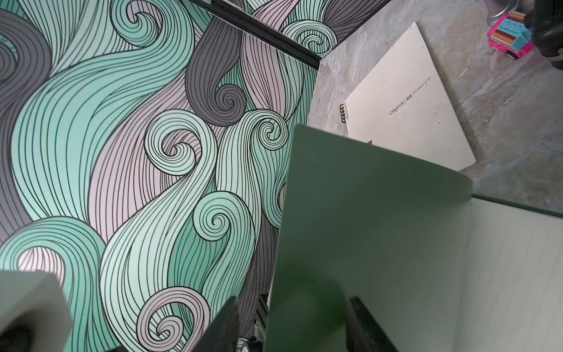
Of the point at (543, 15) and the point at (251, 67), nearest the camera position is the point at (543, 15).
Of the point at (323, 186) and the point at (278, 82), nearest the camera position is the point at (323, 186).
Of the point at (228, 338) and the point at (371, 150), nearest the camera position is the point at (228, 338).
